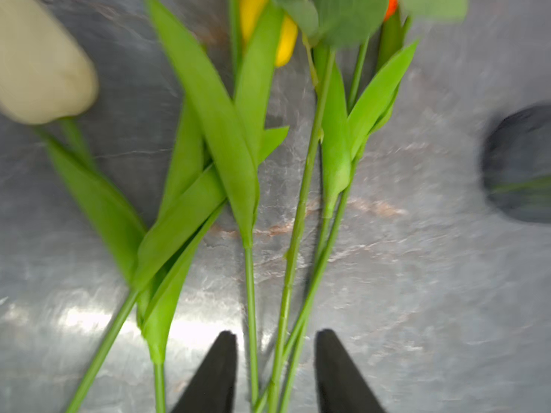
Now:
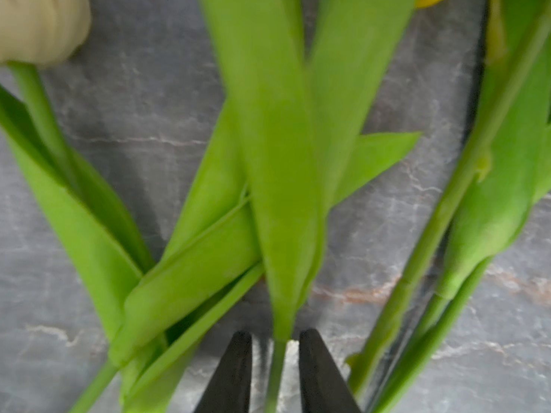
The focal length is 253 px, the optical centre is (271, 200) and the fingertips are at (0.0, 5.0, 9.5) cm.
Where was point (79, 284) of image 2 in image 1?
[95, 255]
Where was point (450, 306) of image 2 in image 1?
[333, 225]
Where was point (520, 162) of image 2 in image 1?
[341, 136]
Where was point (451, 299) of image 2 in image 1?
[332, 219]
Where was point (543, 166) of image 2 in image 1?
[351, 137]
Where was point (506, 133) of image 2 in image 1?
[329, 123]
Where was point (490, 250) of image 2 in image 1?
[342, 185]
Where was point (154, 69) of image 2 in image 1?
[130, 110]
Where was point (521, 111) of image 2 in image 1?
[334, 110]
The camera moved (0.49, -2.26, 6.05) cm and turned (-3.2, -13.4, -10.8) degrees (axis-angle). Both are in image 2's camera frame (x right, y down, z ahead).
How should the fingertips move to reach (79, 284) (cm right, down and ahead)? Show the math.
In image 1: (95, 255)
Lens distortion: small
With the camera's turn undone = (95, 255) rotated by (3.2, 13.4, 10.8) degrees = (168, 210)
Shift in x = 168 − 79 = 89 px
Pixels from centre = 168 − 271 = -103 px
Depth = (focal length × move right − pixels from centre × move ahead) ÷ shift = (253 × 0.49 − (-103) × 6.05) ÷ 89 = (123.97 − (-623.15)) ÷ 89 = 747.12 ÷ 89 = 8.4 cm
Right of the camera ≈ -6.4 cm
Down from the camera ≈ 2.6 cm
Offset = (right, down, depth) − fingertips = (-6.4, 2.6, 8.4) − (0.0, 5.0, 9.5) = (-6.4, -2.4, -1.1) cm
If I closed now, would that point be between the fingertips? no
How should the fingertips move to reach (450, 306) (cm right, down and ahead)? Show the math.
In image 1: (333, 225)
Lens distortion: small
With the camera's turn undone = (333, 225) rotated by (3.2, 13.4, 10.8) degrees = (395, 230)
Shift in y = 230 − 306 = -76 px
Pixels from centre = 230 − 200 = 30 px
Depth = (focal length × move down − pixels from centre × move ahead) ÷ shift = (253 × (-2.26) − 30 × 6.05) ÷ (-76) = (-571.78 − 181.5) ÷ (-76) = -753.28 ÷ (-76) = 9.9 cm
Right of the camera ≈ 7.0 cm
Down from the camera ≈ 3.9 cm
Offset = (right, down, depth) − fingertips = (7.0, 3.9, 9.9) − (0.0, 5.0, 9.5) = (7.0, -1.1, 0.4) cm
If I closed now, would that point be between the fingertips? no
